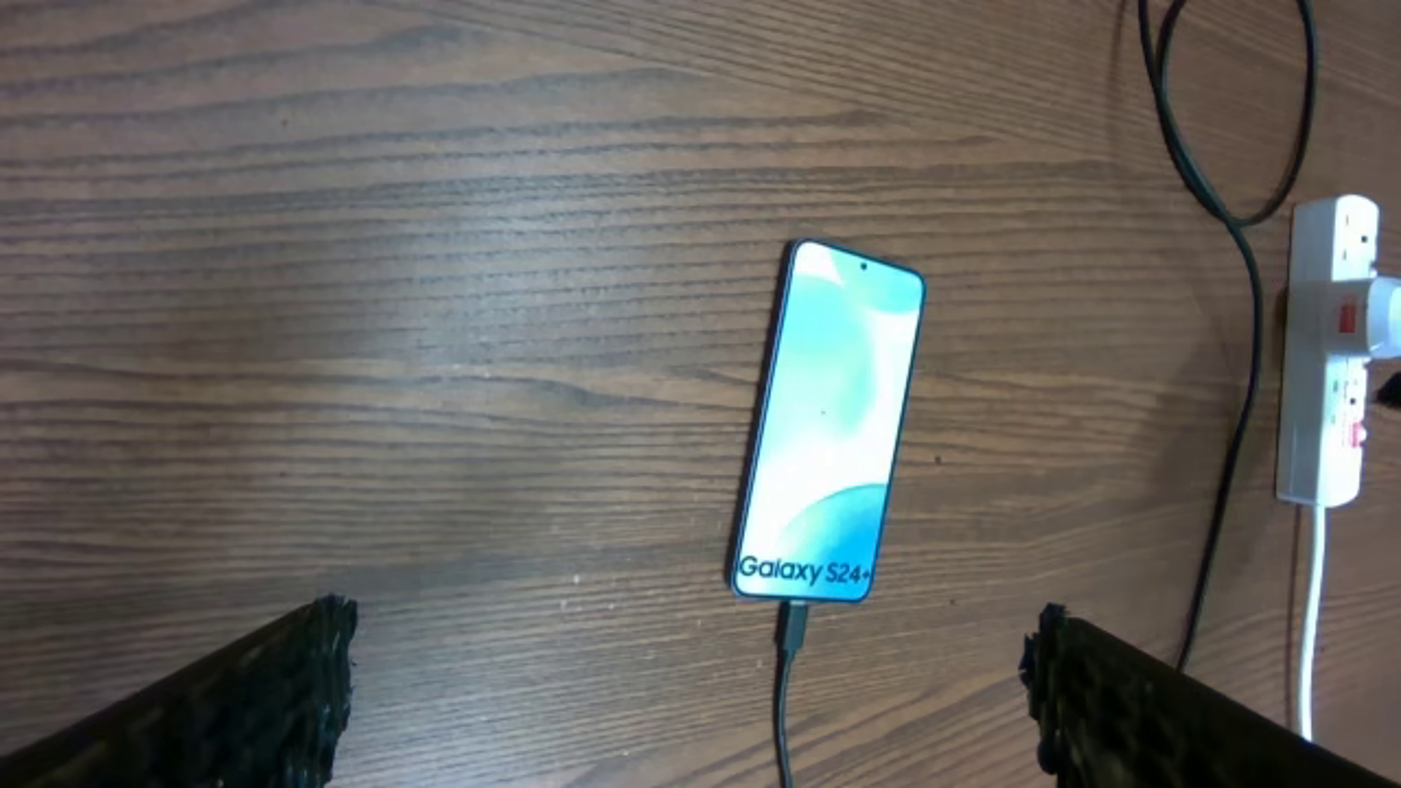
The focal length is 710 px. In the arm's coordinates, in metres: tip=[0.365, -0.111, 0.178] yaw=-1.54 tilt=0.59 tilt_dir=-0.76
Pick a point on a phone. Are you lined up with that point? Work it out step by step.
Phone: at (843, 346)
Spot straight below the gripper: (482, 462)
Offset right in the picture ~ 0.153 m
Offset up in the picture ~ 0.045 m
Picture right, in the arm's axes = (cos(yaw), sin(yaw)) = (cos(-1.54), sin(-1.54)) = (0.031, -1.000)
Picture up, in the arm's axes = (-sin(yaw), cos(yaw)) = (1.000, 0.031)
Move = offset right * picture right + offset up * picture up = 0.153 * (0.031, -1.000) + 0.045 * (1.000, 0.031) = (0.050, -0.152) m
Goal = tip + move = (0.365, -0.111) + (0.050, -0.152) = (0.415, -0.263) m
Distance to move = sqrt(0.050**2 + (-0.152)**2) = 0.160 m
Lined up (within 0.02 m)? 0.160 >= 0.02, so no
